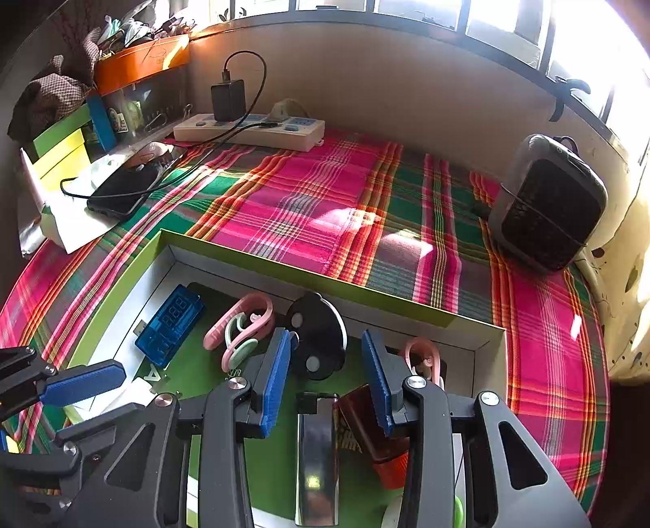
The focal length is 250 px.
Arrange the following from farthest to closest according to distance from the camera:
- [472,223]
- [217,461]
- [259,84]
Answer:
[259,84], [472,223], [217,461]

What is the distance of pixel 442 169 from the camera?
1.029 feet

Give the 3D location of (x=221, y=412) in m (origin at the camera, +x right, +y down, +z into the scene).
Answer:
(-0.030, 0.042, 0.062)

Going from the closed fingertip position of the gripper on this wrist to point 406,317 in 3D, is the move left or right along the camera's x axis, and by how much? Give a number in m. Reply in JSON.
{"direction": "right", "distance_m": 0.046}

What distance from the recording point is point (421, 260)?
0.638 ft

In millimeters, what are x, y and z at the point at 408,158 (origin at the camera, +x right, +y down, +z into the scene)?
(123, -164, 318)

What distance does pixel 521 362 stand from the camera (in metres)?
0.142

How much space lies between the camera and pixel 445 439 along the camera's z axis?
0.167ft

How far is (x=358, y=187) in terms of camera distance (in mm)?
257

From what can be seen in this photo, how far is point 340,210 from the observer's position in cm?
22.7

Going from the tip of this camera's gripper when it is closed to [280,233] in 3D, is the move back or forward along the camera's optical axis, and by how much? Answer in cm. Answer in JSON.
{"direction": "forward", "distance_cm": 7.3}

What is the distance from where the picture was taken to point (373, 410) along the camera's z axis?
103mm

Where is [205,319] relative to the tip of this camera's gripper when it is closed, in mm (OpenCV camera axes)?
(-78, -5, 19)

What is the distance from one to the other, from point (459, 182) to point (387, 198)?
0.456 feet

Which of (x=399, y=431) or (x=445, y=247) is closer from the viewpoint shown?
(x=399, y=431)

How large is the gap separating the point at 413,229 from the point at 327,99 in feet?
0.947

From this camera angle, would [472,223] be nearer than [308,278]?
No

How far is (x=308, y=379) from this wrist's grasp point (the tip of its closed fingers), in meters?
0.026

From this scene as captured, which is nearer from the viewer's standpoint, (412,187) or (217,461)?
(217,461)

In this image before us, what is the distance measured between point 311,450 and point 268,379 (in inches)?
2.14

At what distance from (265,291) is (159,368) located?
88mm

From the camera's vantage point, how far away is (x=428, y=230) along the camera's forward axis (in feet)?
0.733

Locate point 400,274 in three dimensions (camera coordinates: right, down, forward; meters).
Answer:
(0.060, 0.002, 0.186)

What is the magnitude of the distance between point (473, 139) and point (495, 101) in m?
0.077

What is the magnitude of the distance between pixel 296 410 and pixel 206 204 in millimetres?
198

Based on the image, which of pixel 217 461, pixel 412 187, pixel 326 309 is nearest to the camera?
pixel 217 461

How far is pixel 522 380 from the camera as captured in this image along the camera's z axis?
132 millimetres
